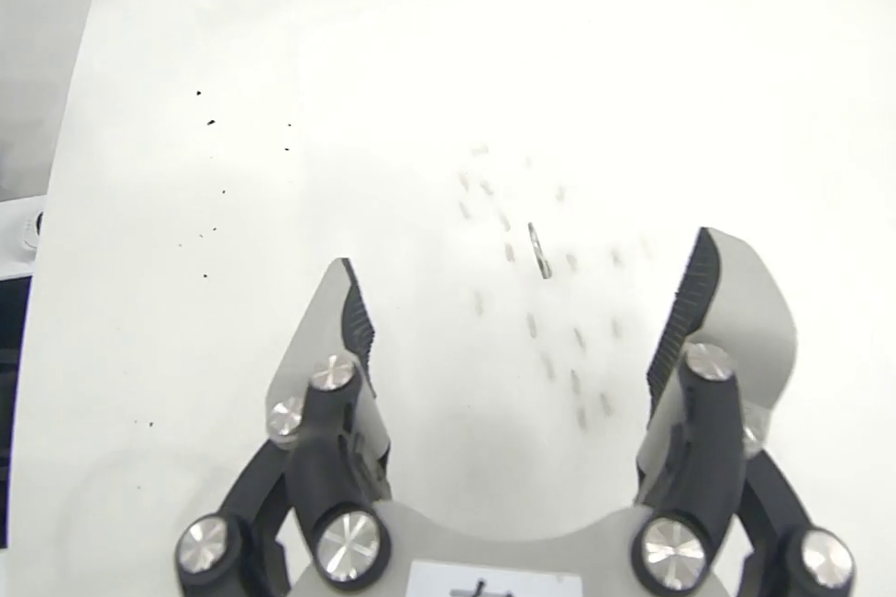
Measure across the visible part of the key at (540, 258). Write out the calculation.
True size ≈ 2.3 cm
Opposite edges: (528, 224), (548, 278)
Size in pixels = √((548 − 528)² + (278 − 224)²) = 58 px
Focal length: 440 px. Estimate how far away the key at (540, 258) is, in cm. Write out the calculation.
Depth = focal length × true size ÷ size in pixels = 440 × 2.3 ÷ 58 = 17.4 cm
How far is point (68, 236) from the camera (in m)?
0.198
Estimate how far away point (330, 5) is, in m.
0.231
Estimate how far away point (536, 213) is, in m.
0.176
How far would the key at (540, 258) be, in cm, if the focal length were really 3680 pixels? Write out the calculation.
Depth = focal length × true size ÷ size in pixels = 3680 × 2.3 ÷ 58 = 145.9 cm
